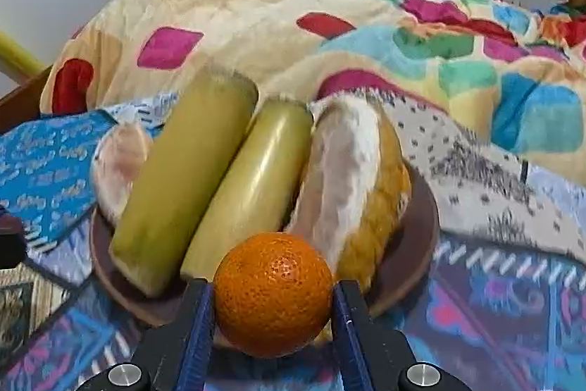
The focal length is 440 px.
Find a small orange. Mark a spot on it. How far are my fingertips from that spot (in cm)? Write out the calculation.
Where the fingertips would meet: at (271, 308), depth ≈ 12.9 cm
Small orange: at (271, 282), depth ≈ 10.4 cm
Ahead = object depth - fingertip depth = 10.4 - 12.9 = -2.5 cm
Right of the fingertips ≈ 0.0 cm
Down from the fingertips ≈ -1.4 cm
Straight-line distance = √(ahead² + right² + down²) = √((-2.5)² + 0.0² + (-1.4)²) = 2.9 cm
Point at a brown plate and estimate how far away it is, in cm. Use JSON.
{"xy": [412, 247], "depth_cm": 21.1}
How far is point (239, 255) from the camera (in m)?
0.12
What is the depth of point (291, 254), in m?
0.12
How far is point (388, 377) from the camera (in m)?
0.08
